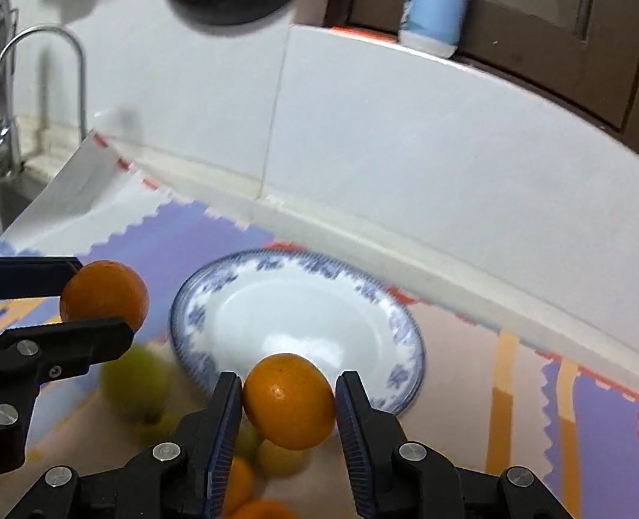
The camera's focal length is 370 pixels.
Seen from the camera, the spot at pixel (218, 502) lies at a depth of 6.9 cm.
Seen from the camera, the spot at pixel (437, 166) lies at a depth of 34.2 cm.
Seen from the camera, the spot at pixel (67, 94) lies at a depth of 48.7 cm.
